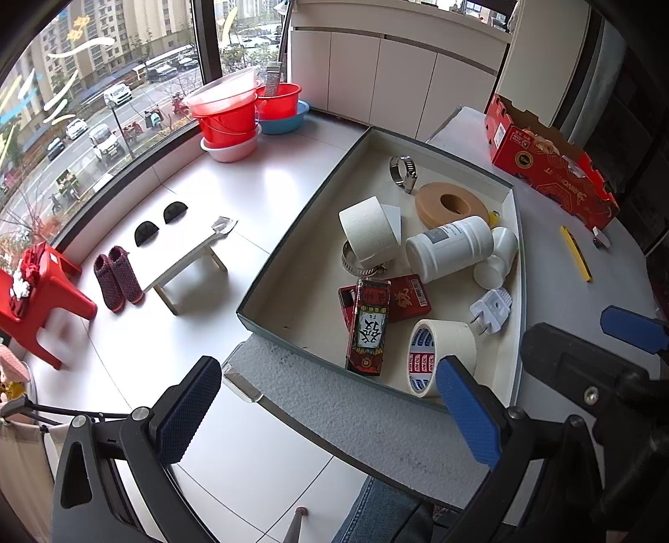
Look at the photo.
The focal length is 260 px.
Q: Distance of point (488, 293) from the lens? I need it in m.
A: about 0.194 metres
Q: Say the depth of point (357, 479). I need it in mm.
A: about 560 millimetres
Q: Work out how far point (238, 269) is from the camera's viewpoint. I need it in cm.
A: about 84.8 centimetres
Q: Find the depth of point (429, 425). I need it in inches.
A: about 6.3 inches
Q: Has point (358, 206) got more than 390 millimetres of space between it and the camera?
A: no
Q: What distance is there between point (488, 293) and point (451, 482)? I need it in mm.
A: about 162 millimetres
